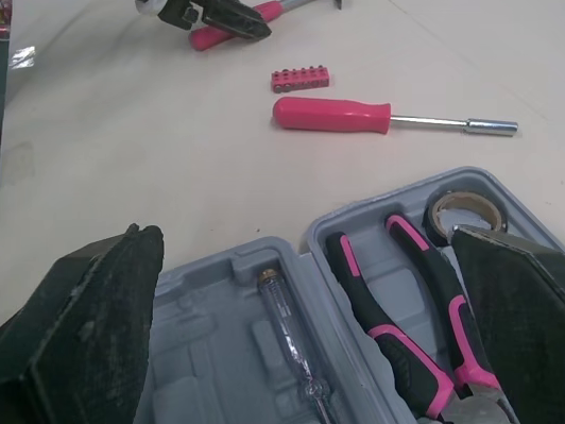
Q1. What's the distance to the point at column 172, row 366 from the camera position?
(A) 43.4 cm (B) 9.3 cm (C) 20.0 cm (D) 4.3 cm
A1. (C) 20.0 cm

Q2. Depth-wise, the point at column 99, row 334 or the point at column 142, row 65: which comes first?
(A) the point at column 99, row 334 (B) the point at column 142, row 65
A2. (A) the point at column 99, row 334

Q3. checking depth order, the point at column 480, row 394 or the point at column 538, row 297 nearer the camera?
(A) the point at column 480, row 394 (B) the point at column 538, row 297
A3. (B) the point at column 538, row 297

